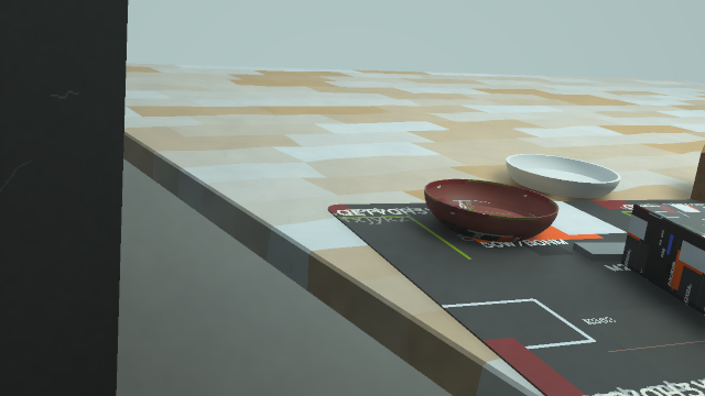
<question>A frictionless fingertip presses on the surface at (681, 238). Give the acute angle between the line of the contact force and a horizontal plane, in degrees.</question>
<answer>0</answer>
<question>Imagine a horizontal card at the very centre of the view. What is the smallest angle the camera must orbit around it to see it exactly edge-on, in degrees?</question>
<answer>16</answer>
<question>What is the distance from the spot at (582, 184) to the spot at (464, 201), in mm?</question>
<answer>139</answer>
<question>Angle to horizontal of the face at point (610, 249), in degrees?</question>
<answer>1</answer>
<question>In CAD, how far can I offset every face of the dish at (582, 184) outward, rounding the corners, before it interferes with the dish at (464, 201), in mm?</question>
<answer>91</answer>
